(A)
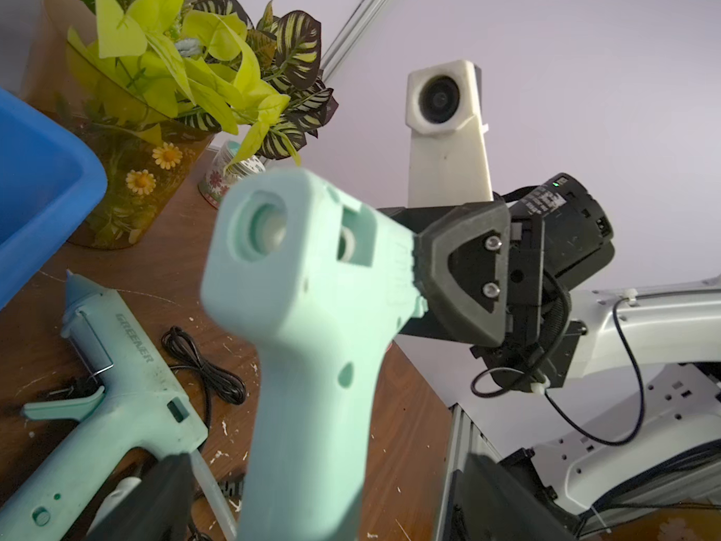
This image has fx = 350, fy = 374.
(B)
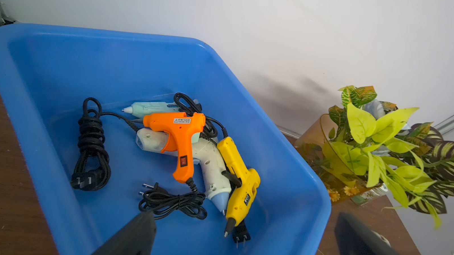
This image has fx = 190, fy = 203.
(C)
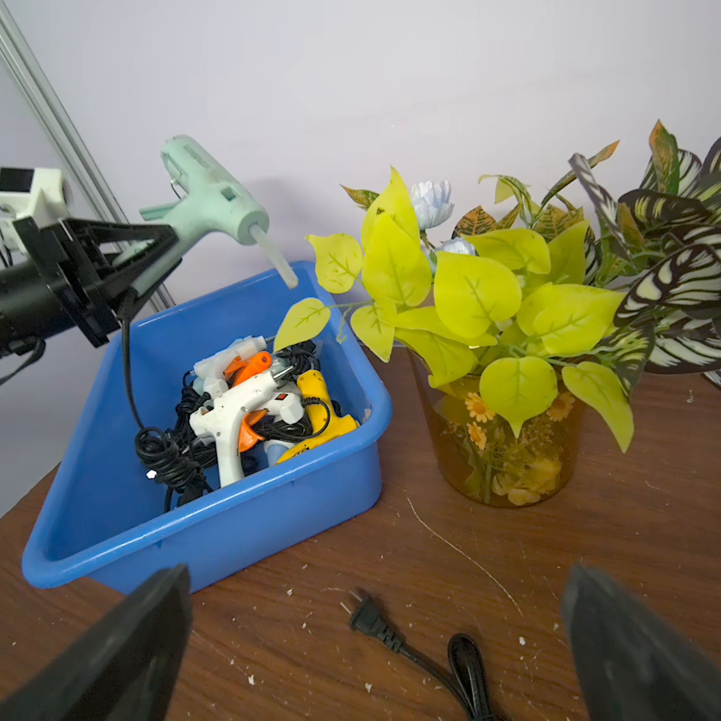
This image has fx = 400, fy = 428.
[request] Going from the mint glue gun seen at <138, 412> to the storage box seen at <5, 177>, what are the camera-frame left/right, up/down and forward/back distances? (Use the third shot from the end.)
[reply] left 95 millimeters / up 155 millimeters / forward 1 millimeter
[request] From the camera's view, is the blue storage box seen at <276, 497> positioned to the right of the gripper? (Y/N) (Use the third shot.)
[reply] N
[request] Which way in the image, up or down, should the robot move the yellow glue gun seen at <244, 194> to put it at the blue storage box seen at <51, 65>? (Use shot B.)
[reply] up
